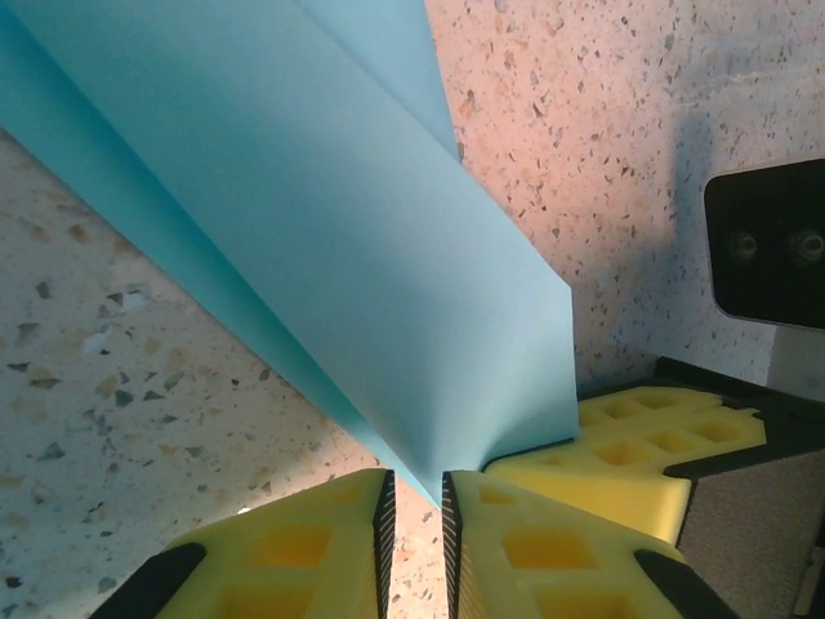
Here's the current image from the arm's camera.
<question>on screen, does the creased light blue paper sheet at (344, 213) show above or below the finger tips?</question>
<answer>above</answer>
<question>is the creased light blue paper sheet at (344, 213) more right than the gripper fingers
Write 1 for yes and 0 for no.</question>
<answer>0</answer>
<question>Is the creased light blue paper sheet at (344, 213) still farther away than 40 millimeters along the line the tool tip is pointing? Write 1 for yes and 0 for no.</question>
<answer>0</answer>
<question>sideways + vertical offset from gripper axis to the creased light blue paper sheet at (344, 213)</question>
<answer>left 13 millimeters, up 49 millimeters</answer>
